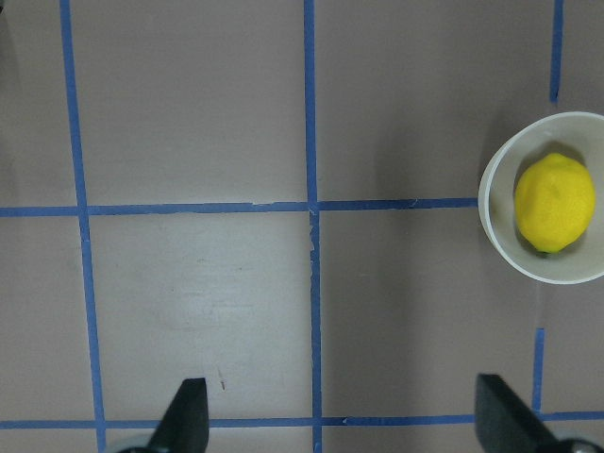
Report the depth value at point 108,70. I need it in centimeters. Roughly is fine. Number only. 44
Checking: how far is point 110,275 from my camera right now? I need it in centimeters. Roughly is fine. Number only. 47
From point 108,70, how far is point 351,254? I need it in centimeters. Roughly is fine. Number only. 31
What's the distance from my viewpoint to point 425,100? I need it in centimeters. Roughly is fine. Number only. 44
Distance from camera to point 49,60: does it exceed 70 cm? no
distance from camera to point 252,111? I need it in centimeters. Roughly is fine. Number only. 44
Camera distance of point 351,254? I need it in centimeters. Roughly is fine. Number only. 46
